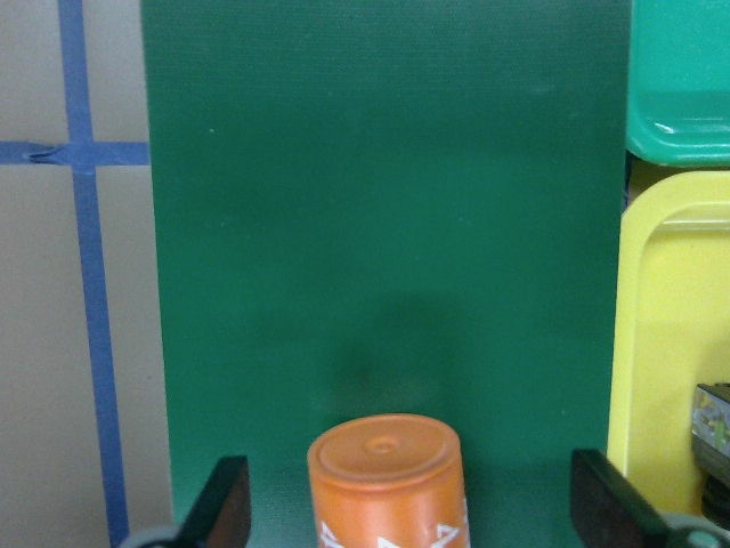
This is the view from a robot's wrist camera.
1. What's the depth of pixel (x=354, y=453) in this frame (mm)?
It's roughly 155 mm from the lens.
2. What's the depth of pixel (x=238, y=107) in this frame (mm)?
It's roughly 160 mm from the lens.
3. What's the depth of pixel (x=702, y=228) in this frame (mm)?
It's roughly 238 mm from the lens.
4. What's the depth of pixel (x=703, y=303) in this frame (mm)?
It's roughly 246 mm from the lens.
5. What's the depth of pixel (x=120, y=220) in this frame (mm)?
It's roughly 235 mm from the lens.
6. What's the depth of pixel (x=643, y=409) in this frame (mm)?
It's roughly 253 mm from the lens.
